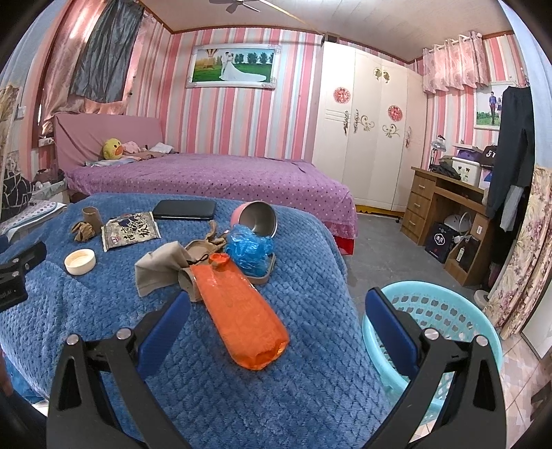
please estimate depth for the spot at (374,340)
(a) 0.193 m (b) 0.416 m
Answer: (a) 0.193 m
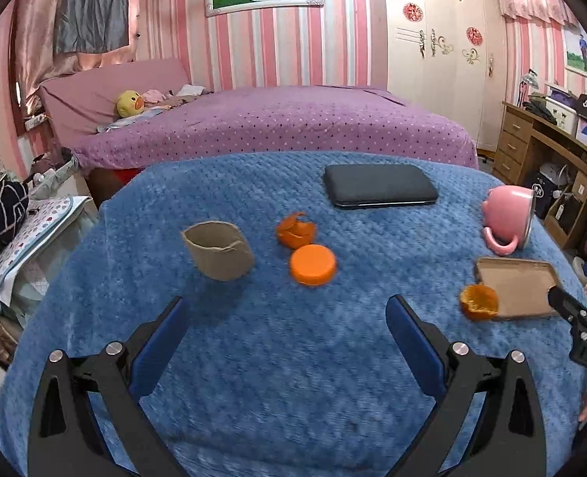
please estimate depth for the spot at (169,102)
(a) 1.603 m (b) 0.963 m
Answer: (a) 1.603 m
